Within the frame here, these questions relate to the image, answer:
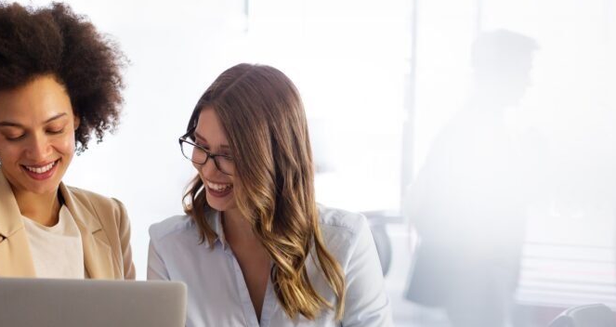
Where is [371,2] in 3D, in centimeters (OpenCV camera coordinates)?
(19, -48, 279)

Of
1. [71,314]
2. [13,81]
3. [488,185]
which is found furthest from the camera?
[488,185]

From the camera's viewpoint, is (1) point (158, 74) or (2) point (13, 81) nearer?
(2) point (13, 81)

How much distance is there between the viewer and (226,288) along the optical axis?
5.43ft

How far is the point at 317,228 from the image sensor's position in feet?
5.37

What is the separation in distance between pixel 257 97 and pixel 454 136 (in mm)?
1176

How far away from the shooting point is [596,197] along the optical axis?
101 inches

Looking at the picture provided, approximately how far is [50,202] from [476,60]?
55.3 inches

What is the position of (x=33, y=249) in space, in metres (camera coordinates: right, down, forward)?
(-0.48, 0.15, 1.59)

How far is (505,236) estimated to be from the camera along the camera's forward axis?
2.62 m

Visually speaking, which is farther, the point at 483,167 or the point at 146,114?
the point at 146,114

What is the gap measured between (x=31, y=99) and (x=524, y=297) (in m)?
1.58

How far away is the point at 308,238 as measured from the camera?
1.64 m

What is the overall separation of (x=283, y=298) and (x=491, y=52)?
4.21 feet

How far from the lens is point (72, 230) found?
5.47ft

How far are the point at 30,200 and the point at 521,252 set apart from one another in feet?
4.89

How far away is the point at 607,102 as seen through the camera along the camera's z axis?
8.32 feet

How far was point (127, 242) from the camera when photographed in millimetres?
1773

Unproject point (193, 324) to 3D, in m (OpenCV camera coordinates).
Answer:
(-0.21, 0.29, 1.65)

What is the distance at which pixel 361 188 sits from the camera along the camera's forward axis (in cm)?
277

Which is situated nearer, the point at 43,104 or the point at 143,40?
the point at 43,104

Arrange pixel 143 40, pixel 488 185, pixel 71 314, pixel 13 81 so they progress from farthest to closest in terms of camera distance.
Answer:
pixel 143 40, pixel 488 185, pixel 13 81, pixel 71 314

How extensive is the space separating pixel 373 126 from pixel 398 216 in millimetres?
282
